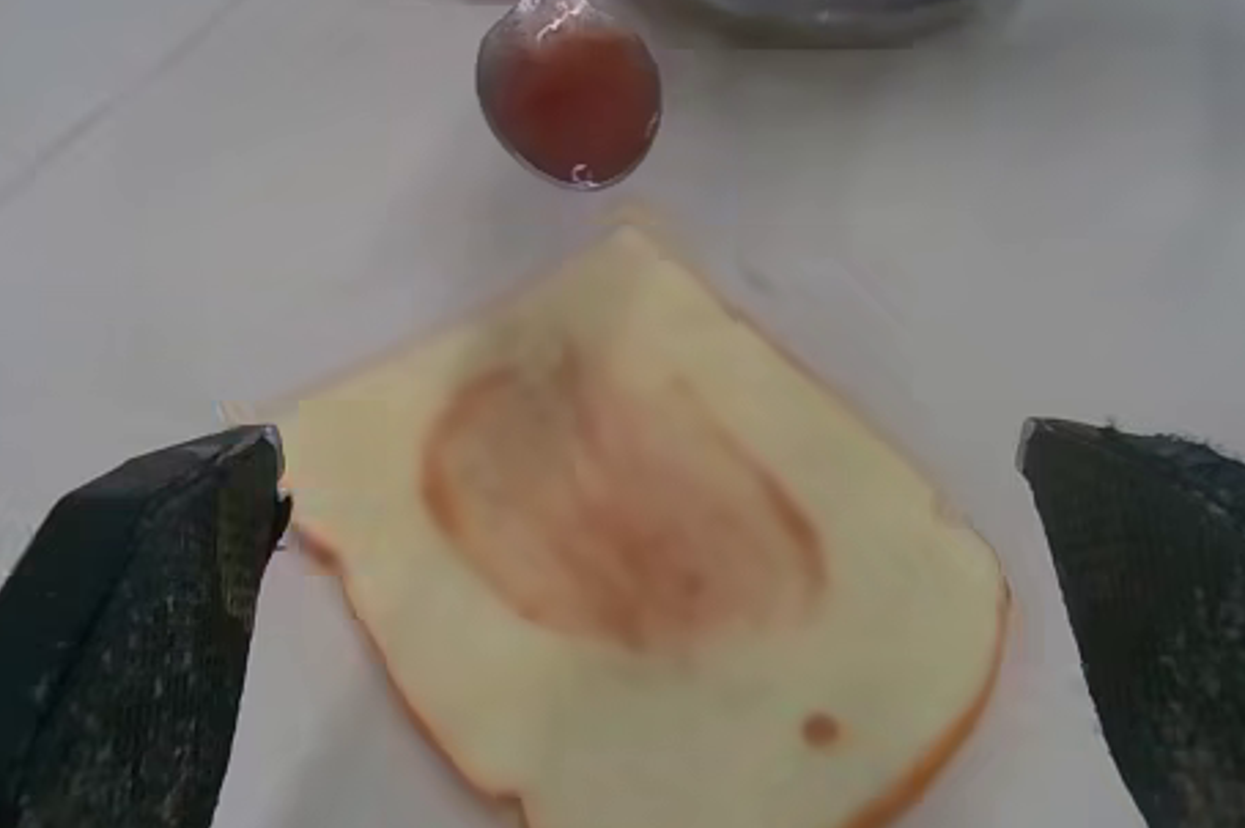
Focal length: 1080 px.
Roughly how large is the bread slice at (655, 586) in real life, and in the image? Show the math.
Physical size ~ 13.9 cm
Endpoints: (430, 340), (877, 827)
Size in the image = sqrt((877 - 430)**2 + (827 - 340)**2) = 661 px
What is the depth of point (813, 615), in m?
0.20
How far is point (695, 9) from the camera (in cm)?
36.6
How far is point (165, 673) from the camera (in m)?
0.07
